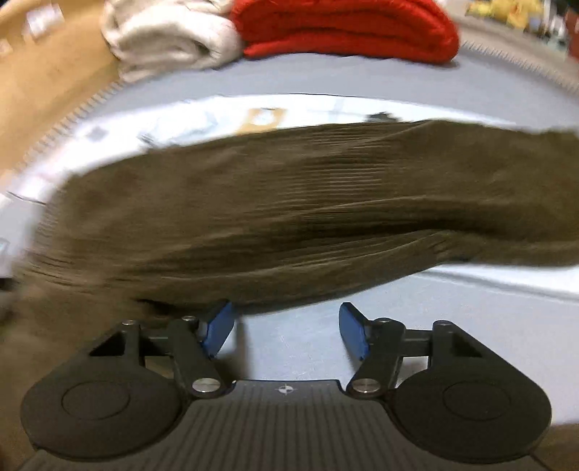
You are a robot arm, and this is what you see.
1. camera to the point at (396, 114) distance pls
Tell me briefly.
Its depth is about 29.3 cm.
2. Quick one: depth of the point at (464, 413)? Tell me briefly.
I'd say 4.3 cm.
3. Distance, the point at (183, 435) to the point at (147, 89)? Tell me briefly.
I'd say 84.9 cm.
